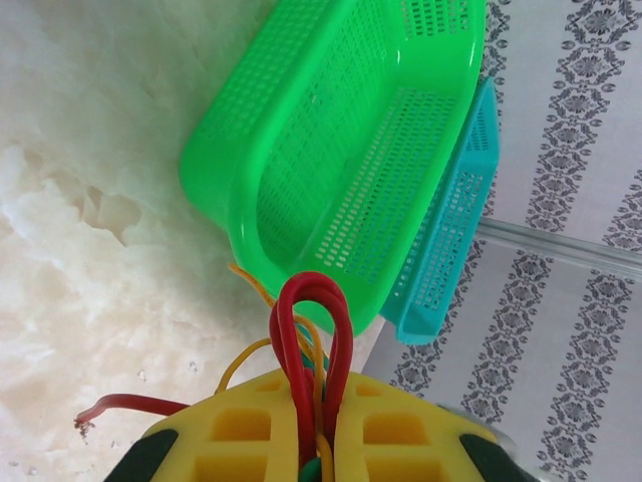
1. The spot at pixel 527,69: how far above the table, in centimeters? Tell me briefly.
Its height is 13.2 cm.
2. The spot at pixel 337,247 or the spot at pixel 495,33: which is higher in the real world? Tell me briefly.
The spot at pixel 495,33 is higher.
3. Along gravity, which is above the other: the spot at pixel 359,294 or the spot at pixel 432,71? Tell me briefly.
It's the spot at pixel 359,294.
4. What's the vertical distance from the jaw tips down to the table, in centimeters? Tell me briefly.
The drop is 18.8 cm.
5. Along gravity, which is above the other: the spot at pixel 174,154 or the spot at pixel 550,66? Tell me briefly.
The spot at pixel 550,66 is higher.
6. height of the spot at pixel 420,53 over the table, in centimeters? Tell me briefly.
It's 3.3 cm up.
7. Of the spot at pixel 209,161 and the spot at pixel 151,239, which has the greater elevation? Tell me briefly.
It's the spot at pixel 209,161.
